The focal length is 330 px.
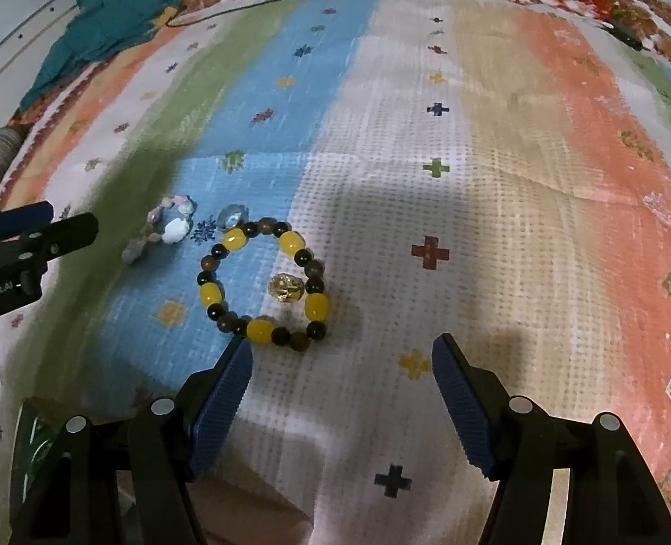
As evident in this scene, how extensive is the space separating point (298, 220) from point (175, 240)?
8.7 cm

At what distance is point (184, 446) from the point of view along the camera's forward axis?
6.5 centimetres

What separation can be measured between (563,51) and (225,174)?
0.396 m

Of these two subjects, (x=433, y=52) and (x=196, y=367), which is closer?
(x=196, y=367)

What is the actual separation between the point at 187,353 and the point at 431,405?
13.1cm

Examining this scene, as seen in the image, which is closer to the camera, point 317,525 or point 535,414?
point 535,414

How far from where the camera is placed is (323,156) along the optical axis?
208 millimetres

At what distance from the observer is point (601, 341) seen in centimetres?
12.8

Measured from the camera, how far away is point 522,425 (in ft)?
0.209

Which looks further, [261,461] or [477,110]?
[477,110]

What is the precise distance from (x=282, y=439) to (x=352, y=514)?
0.161 ft

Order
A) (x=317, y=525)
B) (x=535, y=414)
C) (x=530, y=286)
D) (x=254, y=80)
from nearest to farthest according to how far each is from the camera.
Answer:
(x=535, y=414), (x=317, y=525), (x=530, y=286), (x=254, y=80)

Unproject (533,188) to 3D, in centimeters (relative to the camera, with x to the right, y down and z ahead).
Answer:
(12.2, -5.1, 17.1)

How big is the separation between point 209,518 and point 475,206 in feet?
0.731

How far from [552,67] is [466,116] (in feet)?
0.541

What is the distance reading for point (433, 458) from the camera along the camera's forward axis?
0.123 metres

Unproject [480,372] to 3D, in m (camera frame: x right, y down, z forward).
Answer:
(0.043, 0.030, 0.087)

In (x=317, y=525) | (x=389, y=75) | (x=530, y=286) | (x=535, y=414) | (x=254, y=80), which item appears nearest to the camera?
(x=535, y=414)

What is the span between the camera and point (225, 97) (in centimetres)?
26.9

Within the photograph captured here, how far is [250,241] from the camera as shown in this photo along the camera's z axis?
18.9cm

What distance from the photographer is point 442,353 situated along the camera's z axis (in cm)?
10.4

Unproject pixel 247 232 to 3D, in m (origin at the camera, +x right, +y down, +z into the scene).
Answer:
(-0.052, -0.023, 0.188)

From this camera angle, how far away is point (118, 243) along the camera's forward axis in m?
0.210
